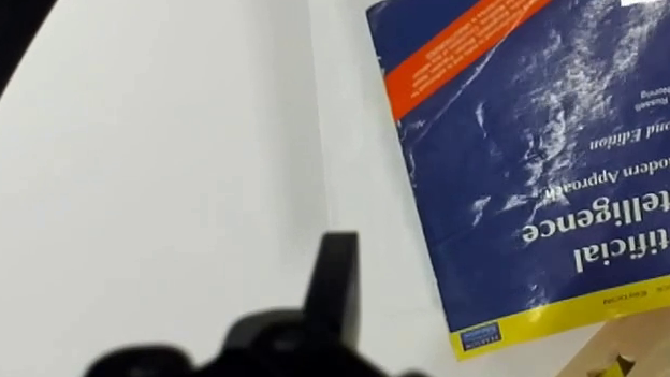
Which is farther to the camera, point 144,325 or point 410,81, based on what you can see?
point 144,325

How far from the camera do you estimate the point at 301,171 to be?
51.2cm

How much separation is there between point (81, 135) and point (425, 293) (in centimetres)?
23.9

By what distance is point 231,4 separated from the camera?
1.528 ft

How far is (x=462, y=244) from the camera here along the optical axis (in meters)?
0.467

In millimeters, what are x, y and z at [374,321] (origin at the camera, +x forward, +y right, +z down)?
(564, 29, 95)

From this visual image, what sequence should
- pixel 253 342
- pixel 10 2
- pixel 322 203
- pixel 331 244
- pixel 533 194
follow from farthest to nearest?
1. pixel 10 2
2. pixel 322 203
3. pixel 533 194
4. pixel 331 244
5. pixel 253 342

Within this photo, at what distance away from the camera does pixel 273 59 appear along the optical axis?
18.87 inches

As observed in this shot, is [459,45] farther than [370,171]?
No

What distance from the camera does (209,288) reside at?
1.829 feet

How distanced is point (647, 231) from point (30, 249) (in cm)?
40.3

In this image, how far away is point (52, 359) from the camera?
59.4 cm

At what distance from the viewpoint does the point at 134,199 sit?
530 millimetres

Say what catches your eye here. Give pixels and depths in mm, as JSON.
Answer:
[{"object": "white sheet", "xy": [349, 102], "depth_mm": 439}]

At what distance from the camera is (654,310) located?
51.2cm

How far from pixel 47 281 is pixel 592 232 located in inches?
14.41

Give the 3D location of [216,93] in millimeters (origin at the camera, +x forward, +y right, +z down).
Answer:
(492, -72, -58)

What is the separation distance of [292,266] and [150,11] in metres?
0.190
